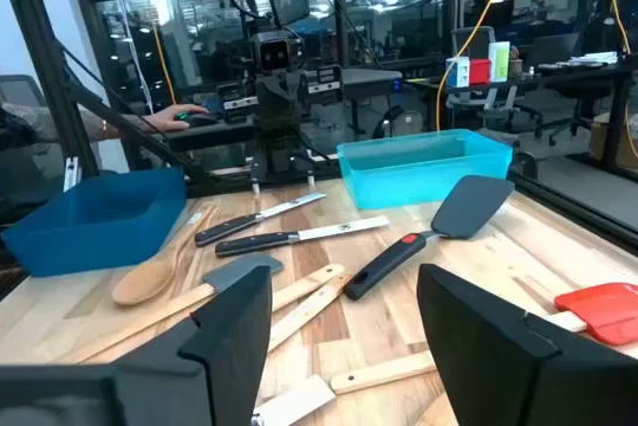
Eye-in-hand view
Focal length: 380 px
Relative to where the jaws point in the wrist view, the red spatula is 0.135 m down.
The white-bladed knife at x=264, y=241 lies roughly 0.415 m from the fingertips.
Compared with the jaws, the red spatula is off to the right.
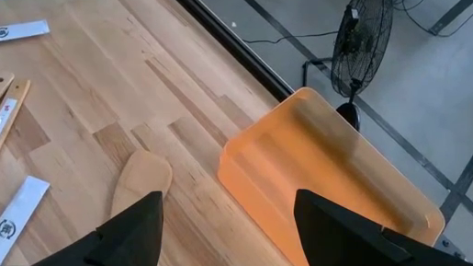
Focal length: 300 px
The orange tray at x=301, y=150 lies roughly 0.371 m from the fingertips.
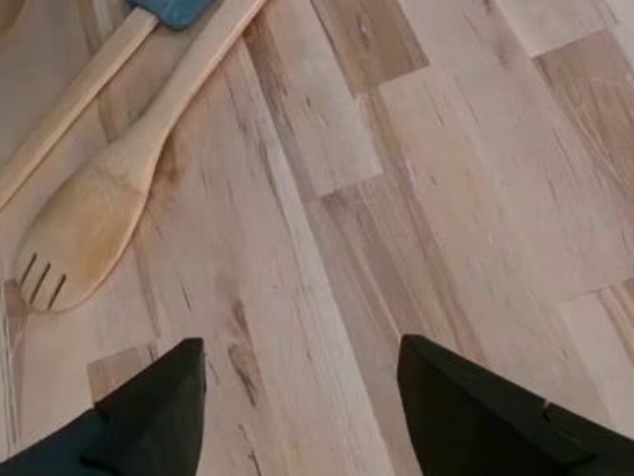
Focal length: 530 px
The wooden handle at x=128, y=36 lies roughly 0.291 m from the fingertips.
